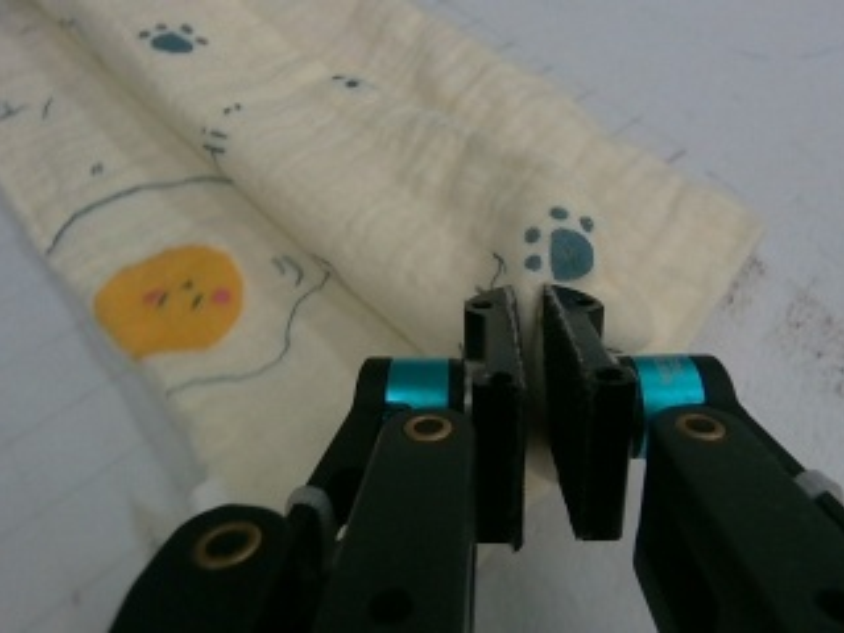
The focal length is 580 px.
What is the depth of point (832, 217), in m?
0.165
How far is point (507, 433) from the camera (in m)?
0.074
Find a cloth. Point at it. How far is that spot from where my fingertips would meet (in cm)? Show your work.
Where the fingertips would meet: at (514, 349), depth ≈ 11.2 cm
Cloth: at (286, 170), depth ≈ 13.4 cm
Forward = object depth - fingertip depth = 13.4 - 11.2 = 2.2 cm
Right of the fingertips ≈ -5.1 cm
Down from the fingertips ≈ -4.1 cm
Total distance = √(forward² + right² + down²) = √(2.2² + (-5.1)² + (-4.1)²) = 6.9 cm
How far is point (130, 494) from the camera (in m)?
0.118
